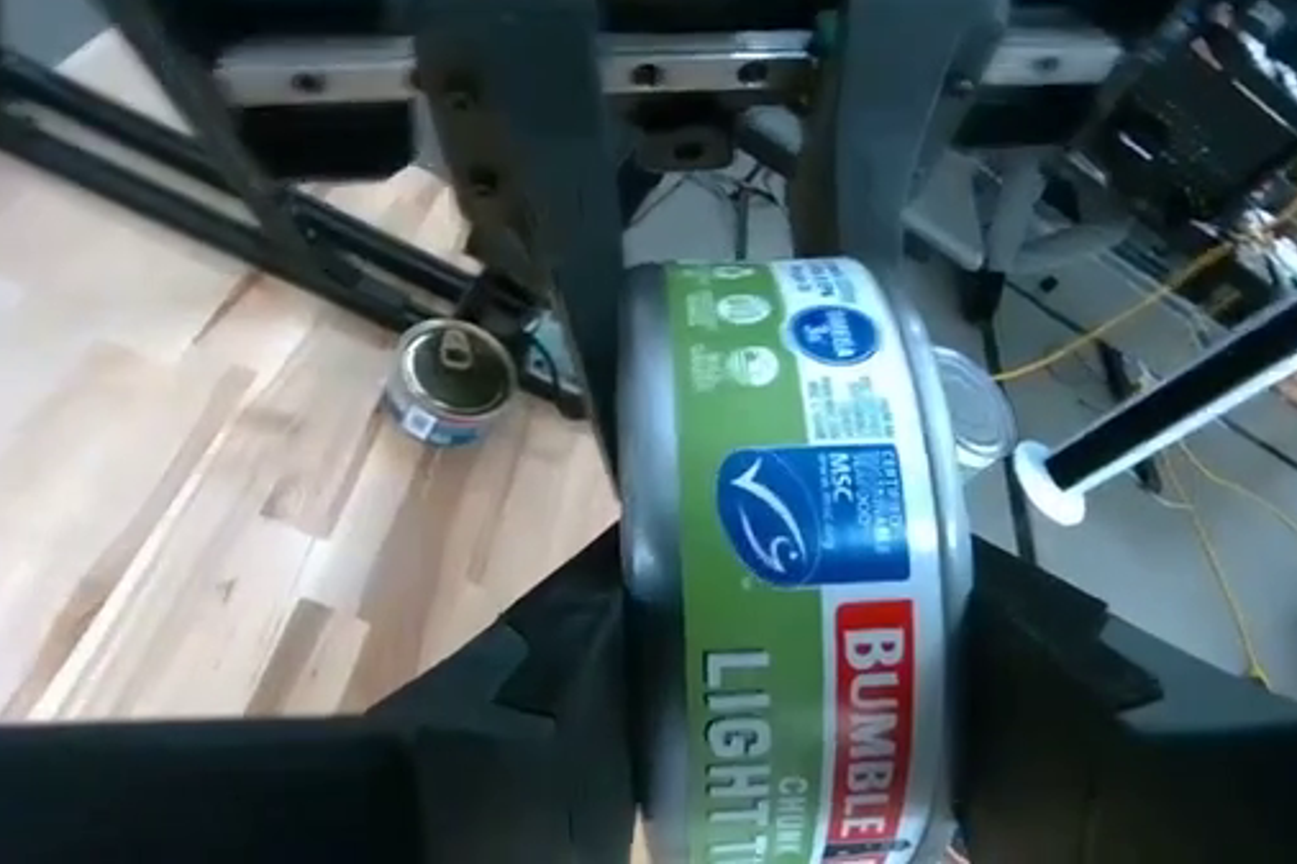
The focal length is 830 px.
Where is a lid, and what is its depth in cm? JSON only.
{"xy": [457, 362], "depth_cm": 60.5}
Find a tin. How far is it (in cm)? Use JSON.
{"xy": [793, 519], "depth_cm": 8.5}
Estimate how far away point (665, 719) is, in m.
0.083
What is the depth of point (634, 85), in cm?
15.9
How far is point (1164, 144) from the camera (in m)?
2.016
